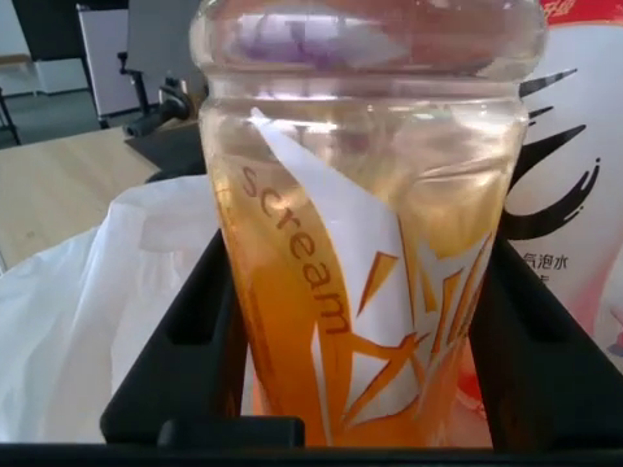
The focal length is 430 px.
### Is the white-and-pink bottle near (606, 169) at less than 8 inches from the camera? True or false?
true

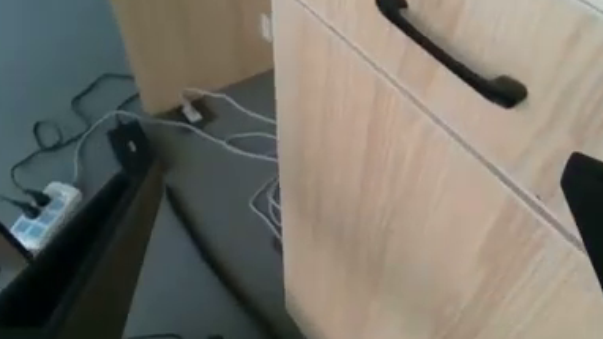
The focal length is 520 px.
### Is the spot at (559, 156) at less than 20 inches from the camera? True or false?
true

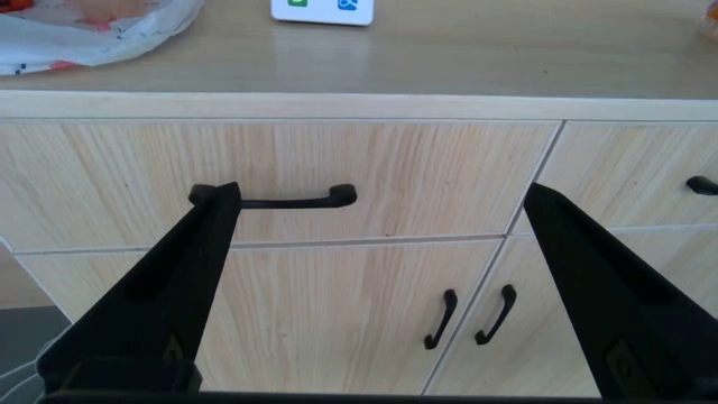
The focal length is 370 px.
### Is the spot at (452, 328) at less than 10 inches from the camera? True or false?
false

